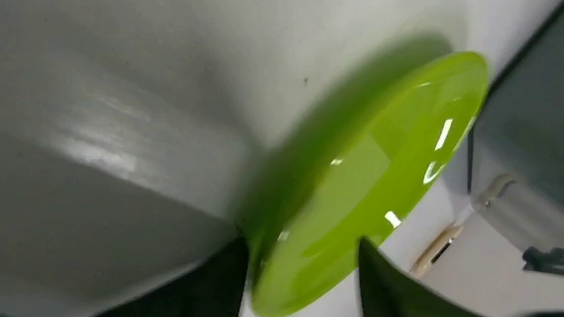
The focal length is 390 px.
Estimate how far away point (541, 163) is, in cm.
24.3
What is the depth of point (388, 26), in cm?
11.7
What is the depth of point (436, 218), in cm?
51.3
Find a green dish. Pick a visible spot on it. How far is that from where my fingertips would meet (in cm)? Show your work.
Where the fingertips would meet: at (298, 241), depth ~ 14.9 cm
Green dish: at (355, 170), depth ~ 15.9 cm
Ahead = object depth - fingertip depth = 15.9 - 14.9 = 1.0 cm
Right of the fingertips ~ 2.3 cm
Down from the fingertips ~ -2.8 cm
Total distance = sqrt(ahead**2 + right**2 + down**2) = sqrt(1.0**2 + 2.3**2 + (-2.8)**2) = 3.8 cm
